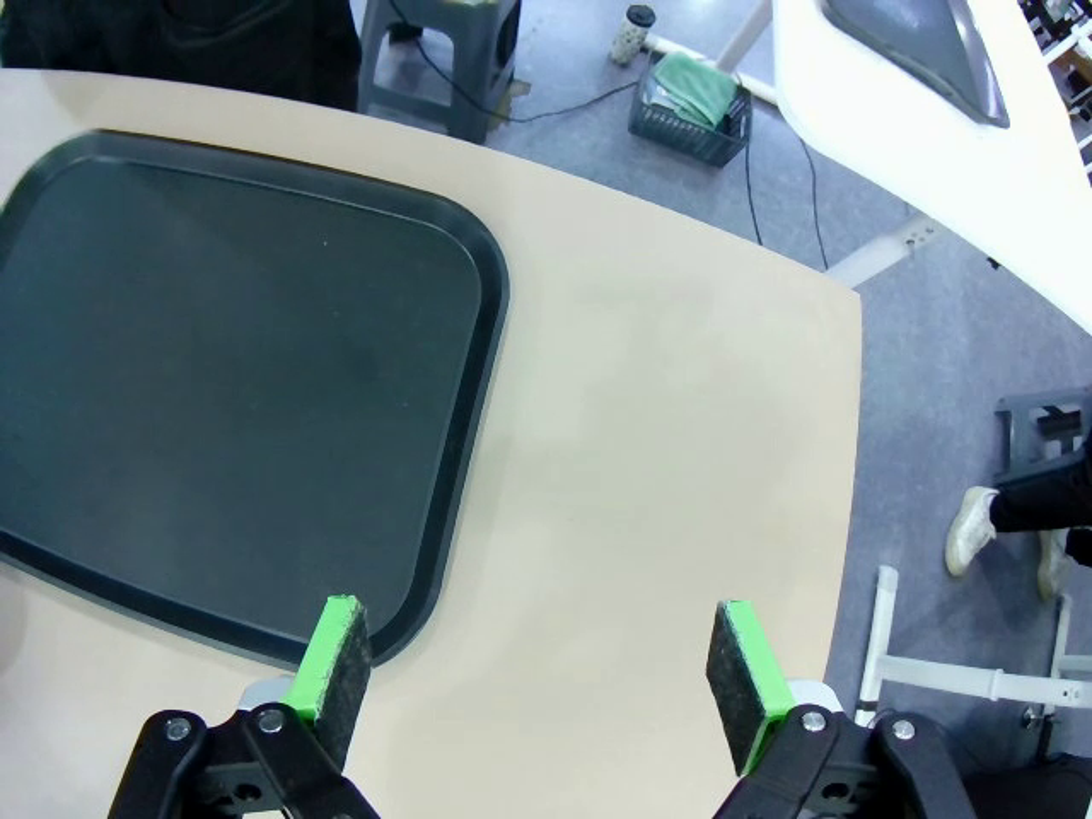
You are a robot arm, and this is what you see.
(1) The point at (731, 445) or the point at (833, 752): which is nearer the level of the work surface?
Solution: The one that's lower is the point at (731, 445).
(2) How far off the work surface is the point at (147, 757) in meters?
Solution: The point at (147, 757) is 0.235 m above the work surface.
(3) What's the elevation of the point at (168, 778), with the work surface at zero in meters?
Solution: The point at (168, 778) is 0.238 m above the work surface.
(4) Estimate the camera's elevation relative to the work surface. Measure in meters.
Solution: The lens's height over the work surface is 0.325 m.
